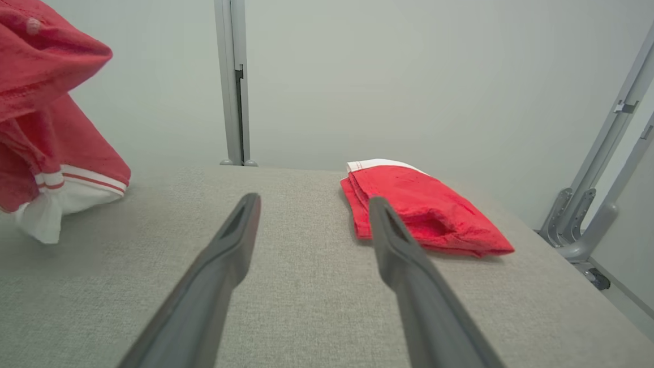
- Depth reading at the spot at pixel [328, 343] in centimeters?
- 20.9cm.
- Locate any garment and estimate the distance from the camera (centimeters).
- [24, 111], 16.4cm
